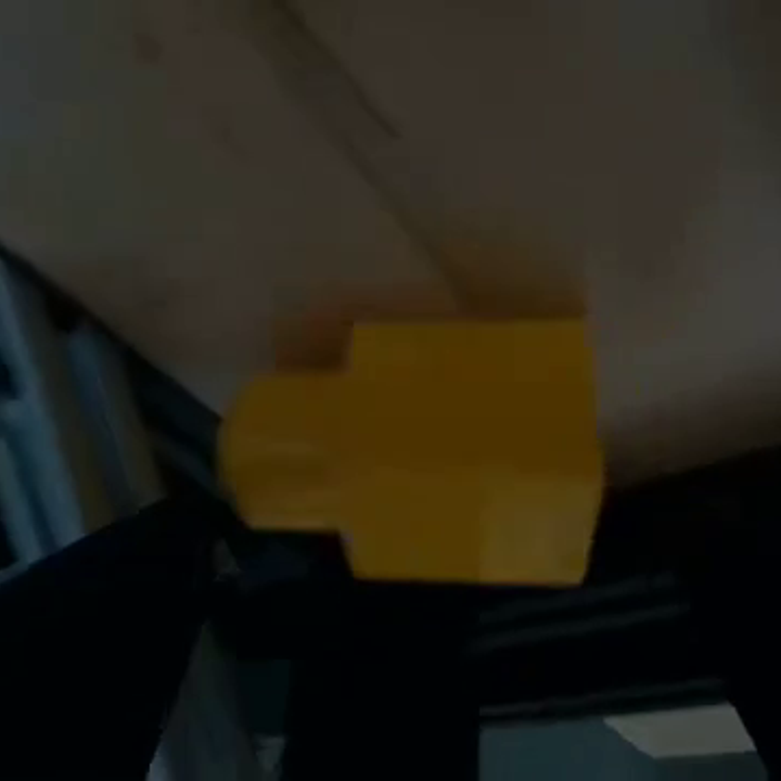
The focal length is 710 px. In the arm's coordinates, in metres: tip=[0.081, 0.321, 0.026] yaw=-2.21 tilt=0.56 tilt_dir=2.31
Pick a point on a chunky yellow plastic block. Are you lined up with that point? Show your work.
Chunky yellow plastic block: at (428, 443)
Going straight down, the gripper lands at: (449, 512)
Offset right in the image ≈ -0.004 m
Offset up in the image ≈ 0.013 m
Image right, in the arm's axes = (cos(yaw), sin(yaw)) = (cos(-2.21), sin(-2.21)) = (-0.597, -0.803)
Image up, in the arm's axes = (-sin(yaw), cos(yaw)) = (0.803, -0.597)
Move = offset right × image right + offset up × image up = -0.004 × (-0.597, -0.803) + 0.013 × (0.803, -0.597) = (0.013, -0.005) m
Goal = tip + move = (0.081, 0.321) + (0.013, -0.005) = (0.094, 0.316) m
Length of the move = √(0.013² + (-0.005)²) = 0.014 m
Lined up (within 0.02 m)? 0.014 < 0.02, so yes
